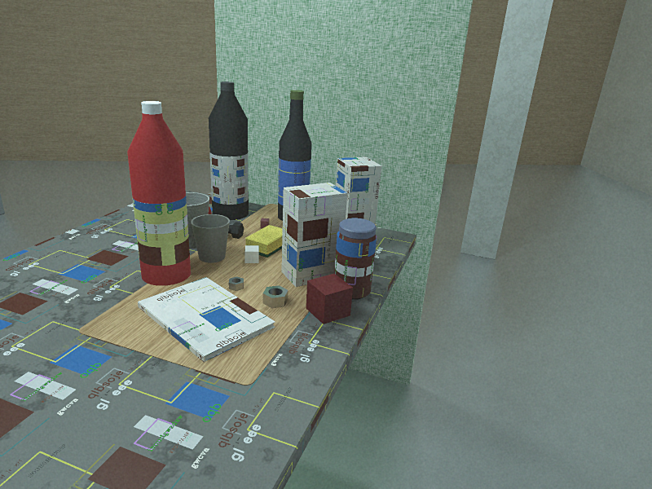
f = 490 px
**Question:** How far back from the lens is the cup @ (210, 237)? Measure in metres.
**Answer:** 0.930m.

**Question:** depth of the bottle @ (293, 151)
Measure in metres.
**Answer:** 1.102m.

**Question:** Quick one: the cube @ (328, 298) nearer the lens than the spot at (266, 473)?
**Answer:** Nope.

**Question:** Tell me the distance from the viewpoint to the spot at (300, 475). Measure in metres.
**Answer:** 1.308m.

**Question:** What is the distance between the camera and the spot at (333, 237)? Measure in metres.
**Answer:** 0.890m.

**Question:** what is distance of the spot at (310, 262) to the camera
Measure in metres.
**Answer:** 0.887m.

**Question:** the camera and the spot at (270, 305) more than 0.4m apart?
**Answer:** Yep.

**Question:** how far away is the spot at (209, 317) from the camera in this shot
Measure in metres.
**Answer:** 0.770m.

